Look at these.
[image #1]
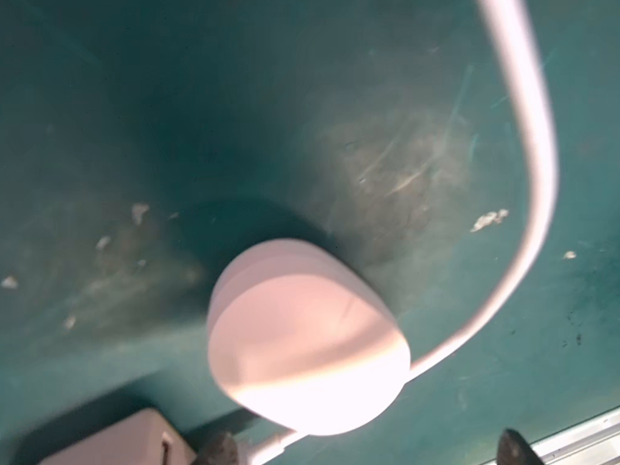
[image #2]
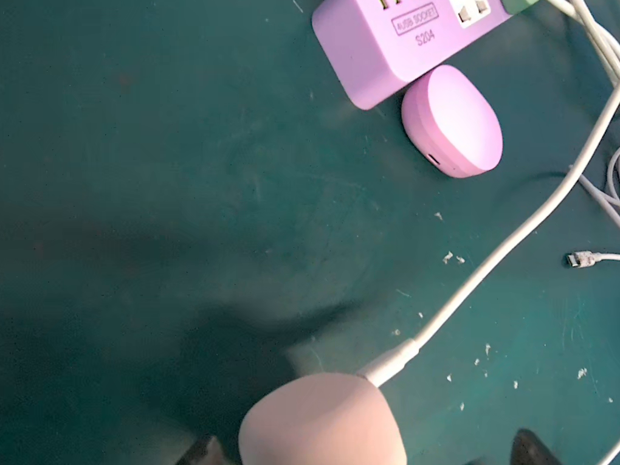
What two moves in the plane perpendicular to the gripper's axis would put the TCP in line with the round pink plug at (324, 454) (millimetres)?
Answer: left: 11 millimeters / down: 17 millimeters
